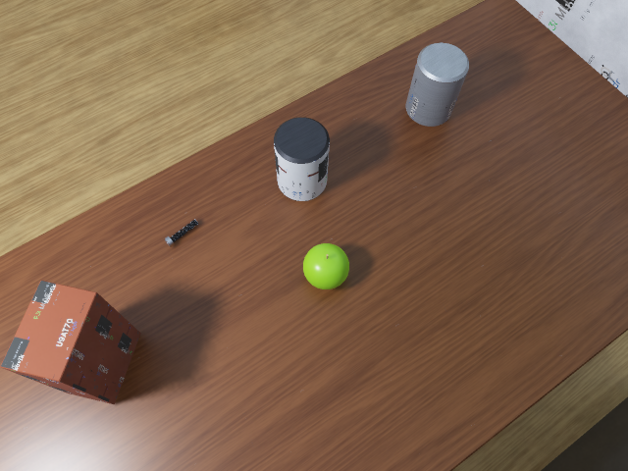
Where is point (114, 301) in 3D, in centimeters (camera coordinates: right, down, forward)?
(-26.9, 8.9, 72.4)

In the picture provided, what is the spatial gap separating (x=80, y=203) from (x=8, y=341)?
2.793 ft

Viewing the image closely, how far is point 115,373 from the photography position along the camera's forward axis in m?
0.649

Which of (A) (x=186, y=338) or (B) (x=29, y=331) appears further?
(A) (x=186, y=338)

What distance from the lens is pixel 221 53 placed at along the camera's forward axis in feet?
5.634

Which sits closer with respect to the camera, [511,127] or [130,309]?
[130,309]

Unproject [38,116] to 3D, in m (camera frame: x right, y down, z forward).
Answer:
(-0.822, -0.356, 1.605)

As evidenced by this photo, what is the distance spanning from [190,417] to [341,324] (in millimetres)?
223

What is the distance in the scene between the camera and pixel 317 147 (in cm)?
70.1

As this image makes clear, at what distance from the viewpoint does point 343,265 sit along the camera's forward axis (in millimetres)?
698

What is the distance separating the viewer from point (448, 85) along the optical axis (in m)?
0.762

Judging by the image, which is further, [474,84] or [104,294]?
[474,84]

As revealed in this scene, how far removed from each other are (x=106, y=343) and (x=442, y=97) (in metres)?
0.560

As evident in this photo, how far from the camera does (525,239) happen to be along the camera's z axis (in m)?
0.770

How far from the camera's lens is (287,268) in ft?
2.452

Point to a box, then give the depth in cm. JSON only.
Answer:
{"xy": [73, 342], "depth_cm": 53.4}

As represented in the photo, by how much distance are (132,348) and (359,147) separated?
438mm

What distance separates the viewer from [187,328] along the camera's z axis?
71.0 cm
